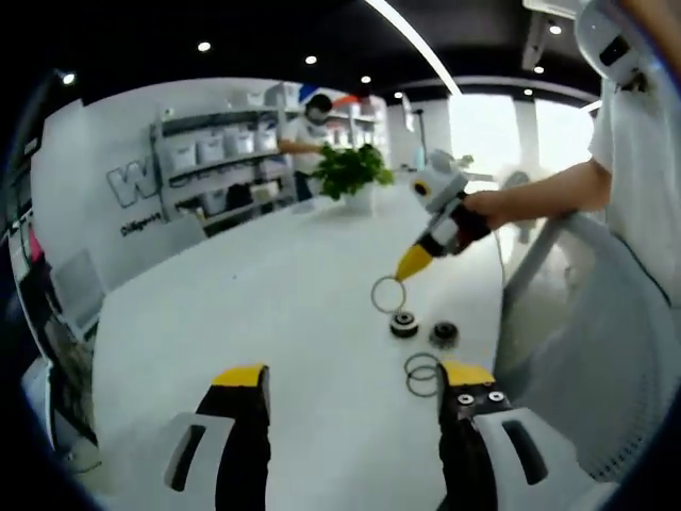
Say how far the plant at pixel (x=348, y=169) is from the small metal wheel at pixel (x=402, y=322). approximately 73.6 centimetres
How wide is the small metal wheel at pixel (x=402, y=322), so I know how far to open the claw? approximately 3.9 centimetres
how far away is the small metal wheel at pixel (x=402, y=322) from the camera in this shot approximately 30.4 centimetres
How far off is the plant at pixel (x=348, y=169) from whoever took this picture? approximately 87.5 centimetres
